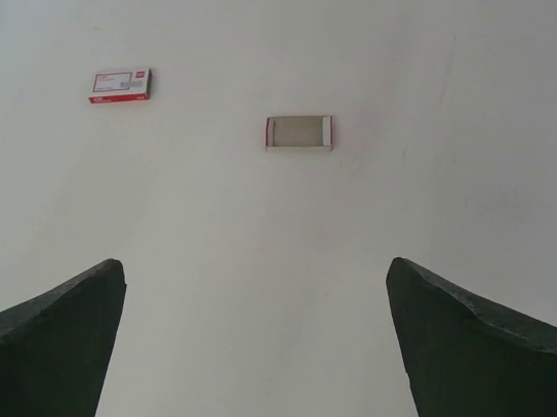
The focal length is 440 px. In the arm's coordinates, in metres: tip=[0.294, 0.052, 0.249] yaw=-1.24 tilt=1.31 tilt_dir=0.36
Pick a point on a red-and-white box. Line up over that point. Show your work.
Red-and-white box: pixel (121, 85)
Going straight down, the gripper lands at: (289, 355)
Gap right in the image ~ -0.180 m
Gap up in the image ~ 0.294 m
Image right, in the arm's axes = (cos(yaw), sin(yaw)) = (cos(-1.24), sin(-1.24)) = (0.325, -0.946)
Image up, in the arm's axes = (-sin(yaw), cos(yaw)) = (0.946, 0.325)
Move = gap right * image right + gap up * image up = -0.180 * (0.325, -0.946) + 0.294 * (0.946, 0.325) = (0.220, 0.266) m
New position = tip + move = (0.294, 0.052) + (0.220, 0.266) = (0.514, 0.318) m
Distance to move = sqrt(0.220**2 + 0.266**2) = 0.345 m
Lined up already (within 0.02 m)? 0.345 >= 0.02, so no
